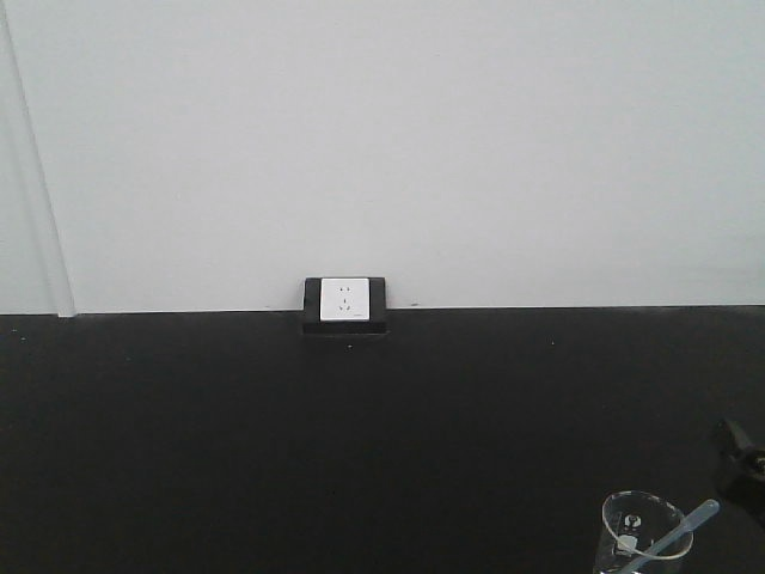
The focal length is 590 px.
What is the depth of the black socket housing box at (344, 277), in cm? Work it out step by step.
True size: about 14.5 cm
Edges: (305, 278), (384, 276)
Size in the image = sqrt((384 - 305)^2 + (278 - 276)^2) = 79 px
Distance = focal length * true size / size in the image = 590 * 14.5 / 79 = 108.3 cm
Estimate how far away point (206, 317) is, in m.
1.098
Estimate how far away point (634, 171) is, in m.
1.026
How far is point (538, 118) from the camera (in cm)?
97.4
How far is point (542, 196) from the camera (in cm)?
103.3
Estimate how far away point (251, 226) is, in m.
1.032
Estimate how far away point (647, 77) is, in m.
0.956
